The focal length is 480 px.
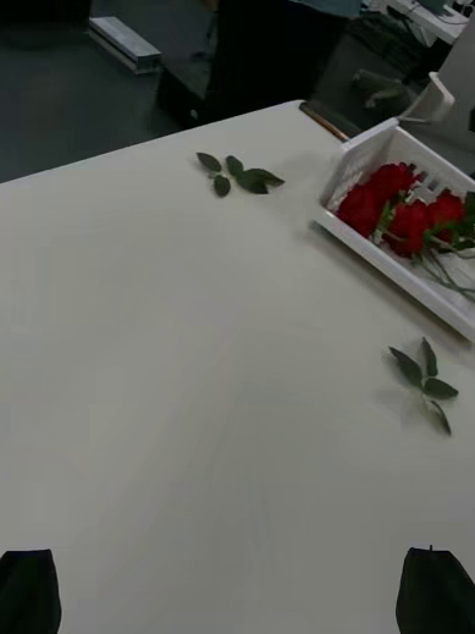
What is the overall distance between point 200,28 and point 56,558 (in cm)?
361.5

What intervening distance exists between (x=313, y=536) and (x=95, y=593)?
0.633ft

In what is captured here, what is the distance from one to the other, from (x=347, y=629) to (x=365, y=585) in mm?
43

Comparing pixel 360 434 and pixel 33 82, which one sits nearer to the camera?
pixel 360 434

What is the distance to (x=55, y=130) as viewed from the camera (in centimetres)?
193.6

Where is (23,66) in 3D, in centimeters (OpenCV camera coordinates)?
(-96.0, -112.7, 214.1)

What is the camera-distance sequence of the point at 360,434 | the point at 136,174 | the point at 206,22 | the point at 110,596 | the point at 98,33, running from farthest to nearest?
the point at 206,22 → the point at 98,33 → the point at 136,174 → the point at 360,434 → the point at 110,596

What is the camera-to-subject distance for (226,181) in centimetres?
72.7

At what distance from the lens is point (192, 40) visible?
3064mm

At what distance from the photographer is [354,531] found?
0.45 meters

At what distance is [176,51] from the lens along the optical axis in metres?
2.88

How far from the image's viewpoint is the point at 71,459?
389mm

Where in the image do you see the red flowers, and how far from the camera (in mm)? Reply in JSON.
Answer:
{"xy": [404, 210], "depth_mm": 741}

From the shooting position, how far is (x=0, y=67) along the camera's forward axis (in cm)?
206.5

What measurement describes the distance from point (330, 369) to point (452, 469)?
0.582ft

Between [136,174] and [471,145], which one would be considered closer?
[136,174]

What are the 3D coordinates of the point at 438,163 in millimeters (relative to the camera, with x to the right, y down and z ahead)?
(352, -269, 843)

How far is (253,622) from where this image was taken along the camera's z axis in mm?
363
